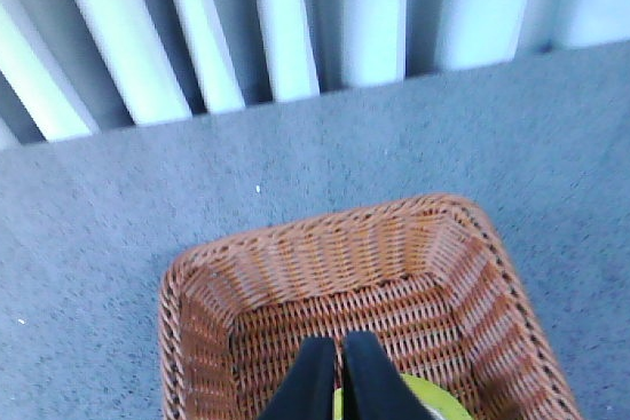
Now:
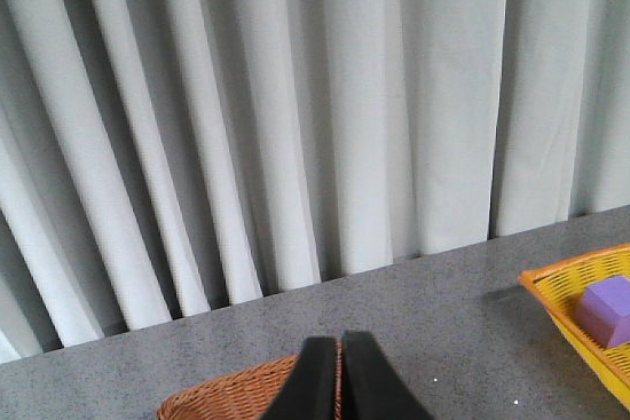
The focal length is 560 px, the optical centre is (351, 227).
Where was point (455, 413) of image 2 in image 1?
[603, 311]
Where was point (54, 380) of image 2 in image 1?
[31, 189]
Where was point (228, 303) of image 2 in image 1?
[270, 97]
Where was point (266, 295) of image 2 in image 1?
[324, 91]
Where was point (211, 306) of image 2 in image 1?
[246, 98]
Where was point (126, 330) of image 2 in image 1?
[129, 122]
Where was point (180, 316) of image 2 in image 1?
[202, 110]
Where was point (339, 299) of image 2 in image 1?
[432, 109]
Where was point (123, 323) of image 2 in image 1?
[124, 110]
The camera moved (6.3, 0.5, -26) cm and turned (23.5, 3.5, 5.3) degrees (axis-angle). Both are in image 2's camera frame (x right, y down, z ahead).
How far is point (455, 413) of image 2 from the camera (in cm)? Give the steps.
Same point in image 1: (603, 311)
Lens distortion: small
Corrected for the turn = (603, 311) rotated by (-23.5, -3.5, -5.3) degrees = (616, 543)
Shift in x = 616 - 455 = 161 px
Pixels from centre = 616 - 351 = 265 px
Depth = (focal length × move right - pixels from centre × move ahead) / shift = (560 × 6.3 - 265 × (-26)) / 161 = (3528 - (-6890)) / 161 = 10418 / 161 = 64.7 cm
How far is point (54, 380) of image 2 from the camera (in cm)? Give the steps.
Same point in image 1: (31, 189)
Lens distortion: small
Corrected for the turn = (31, 189) rotated by (-23.5, -3.5, -5.3) degrees = (-33, 466)
Shift in x = -33 - 54 = -87 px
Pixels from centre = -33 - 351 = -384 px
Depth = (focal length × move right - pixels from centre × move ahead) / shift = (560 × 6.3 - (-384) × (-26)) / (-87) = (3528 - 9984) / (-87) = -6456 / (-87) = 74.2 cm
